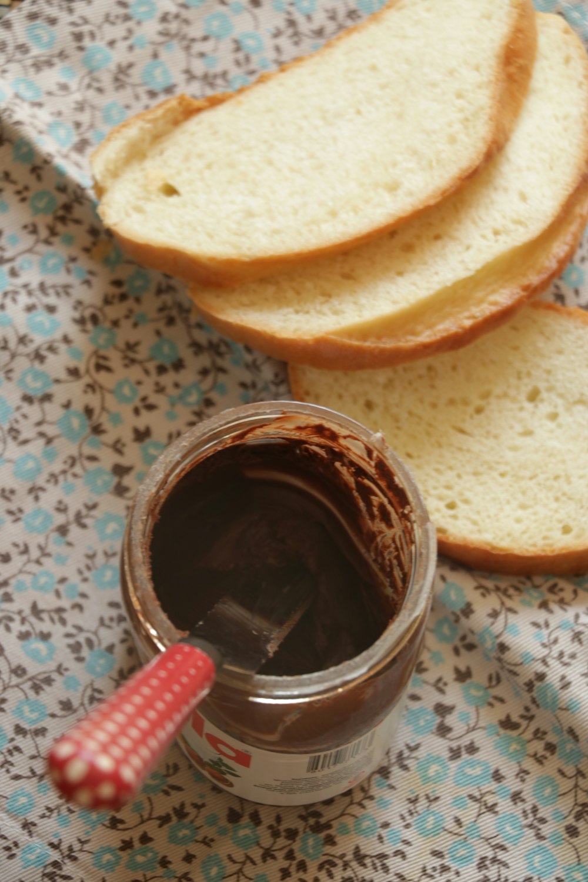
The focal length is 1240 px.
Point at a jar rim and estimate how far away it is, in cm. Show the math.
Location: (183, 464)
Opposite edges: (146, 474), (416, 625)
Size in the image = √((416 − 146)² + (625 − 474)²) = 309 px
Real size ≈ 7.9 cm
Depth = focal length × real size / size in the image = 1240 × 7.9 / 309 = 31.7 cm
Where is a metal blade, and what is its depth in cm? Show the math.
Location: (255, 620)
Opposite edges: (206, 651), (312, 580)
Size in the image = √((312 − 206)² + (651 − 580)²) = 128 px
Real size ≈ 3.3 cm
Depth = focal length × real size / size in the image = 1240 × 3.3 / 128 = 32.0 cm
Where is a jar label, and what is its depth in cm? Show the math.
Location: (285, 767)
Opposite edges: (197, 764), (381, 757)
Size in the image = √((381 − 197)² + (764 − 757)²) = 184 px
Real size ≈ 4.9 cm
Depth = focal length × real size / size in the image = 1240 × 4.9 / 184 = 33.0 cm
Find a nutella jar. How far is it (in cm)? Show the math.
Location: (270, 532)
Opposite edges: (259, 405), (316, 800)
Size in the image = √((316 − 259)² + (800 − 405)²) = 399 px
Real size ≈ 10.9 cm
Depth = focal length × real size / size in the image = 1240 × 10.9 / 399 = 33.9 cm
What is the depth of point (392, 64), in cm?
44.1
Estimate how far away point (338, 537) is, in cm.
36.0
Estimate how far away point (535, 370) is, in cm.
42.3
